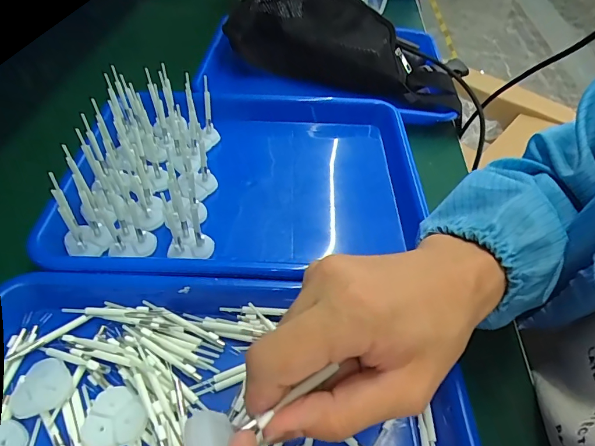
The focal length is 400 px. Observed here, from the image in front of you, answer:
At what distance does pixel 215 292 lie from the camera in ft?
1.01

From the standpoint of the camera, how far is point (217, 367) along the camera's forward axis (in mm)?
287

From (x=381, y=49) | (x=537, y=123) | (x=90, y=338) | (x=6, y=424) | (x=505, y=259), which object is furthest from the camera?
(x=537, y=123)

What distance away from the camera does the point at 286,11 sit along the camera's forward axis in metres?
0.63

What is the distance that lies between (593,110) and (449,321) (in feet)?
0.77

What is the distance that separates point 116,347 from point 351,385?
181 mm

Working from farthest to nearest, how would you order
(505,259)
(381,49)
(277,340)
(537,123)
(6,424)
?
(537,123), (381,49), (6,424), (505,259), (277,340)

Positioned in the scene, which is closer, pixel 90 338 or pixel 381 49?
pixel 90 338

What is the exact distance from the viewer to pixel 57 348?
11.08 inches

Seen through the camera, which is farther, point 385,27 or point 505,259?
point 385,27

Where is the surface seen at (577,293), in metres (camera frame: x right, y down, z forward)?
(0.179, 0.045, 0.256)

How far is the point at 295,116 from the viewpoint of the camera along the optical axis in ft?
1.57

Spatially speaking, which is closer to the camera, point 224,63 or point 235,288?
point 235,288

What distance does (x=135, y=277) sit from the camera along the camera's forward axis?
0.30 m

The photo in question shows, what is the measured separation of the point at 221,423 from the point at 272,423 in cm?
2.0

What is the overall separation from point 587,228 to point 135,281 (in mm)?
312

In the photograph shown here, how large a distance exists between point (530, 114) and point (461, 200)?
1.41 meters

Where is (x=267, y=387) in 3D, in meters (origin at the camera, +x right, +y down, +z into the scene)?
(-0.012, 0.066, 0.161)

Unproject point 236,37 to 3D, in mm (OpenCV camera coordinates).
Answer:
(-86, -261, 563)

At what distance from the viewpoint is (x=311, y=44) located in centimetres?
53.6

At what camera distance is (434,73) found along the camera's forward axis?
51.9 cm

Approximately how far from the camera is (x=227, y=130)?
470mm

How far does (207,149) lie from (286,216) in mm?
129
